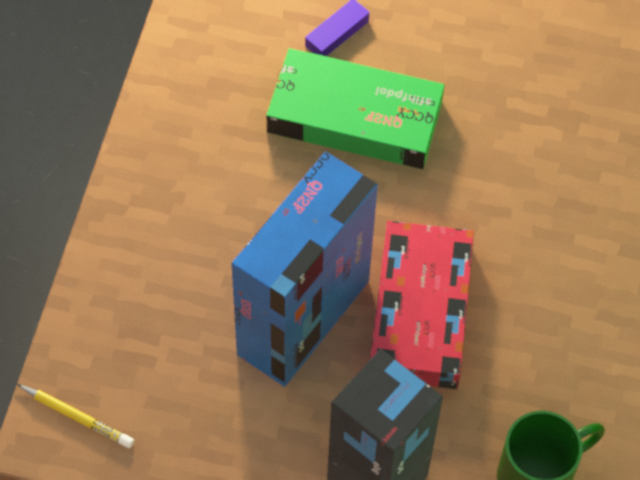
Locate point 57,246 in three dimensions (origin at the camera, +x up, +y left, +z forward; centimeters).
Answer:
(-1.1, 43.3, 295.1)

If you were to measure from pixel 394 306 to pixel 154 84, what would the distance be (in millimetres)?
399

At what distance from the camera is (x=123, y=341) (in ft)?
6.149

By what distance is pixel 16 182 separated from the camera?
9.866ft

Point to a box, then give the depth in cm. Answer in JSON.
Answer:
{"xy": [383, 424], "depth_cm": 161.6}

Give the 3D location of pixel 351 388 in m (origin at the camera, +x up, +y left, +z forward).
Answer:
(-0.135, -0.029, 1.632)

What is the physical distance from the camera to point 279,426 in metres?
1.832

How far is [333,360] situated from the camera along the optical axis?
186.8cm

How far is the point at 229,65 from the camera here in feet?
6.698

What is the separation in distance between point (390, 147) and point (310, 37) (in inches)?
6.97

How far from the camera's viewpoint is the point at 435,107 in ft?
6.480

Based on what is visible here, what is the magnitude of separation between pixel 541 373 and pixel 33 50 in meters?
1.540

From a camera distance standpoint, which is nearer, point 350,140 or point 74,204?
point 350,140

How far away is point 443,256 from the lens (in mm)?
1886

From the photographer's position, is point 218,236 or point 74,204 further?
point 74,204

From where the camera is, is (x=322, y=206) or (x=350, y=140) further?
(x=350, y=140)

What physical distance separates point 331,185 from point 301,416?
0.854 ft

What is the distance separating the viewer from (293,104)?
197.4 cm
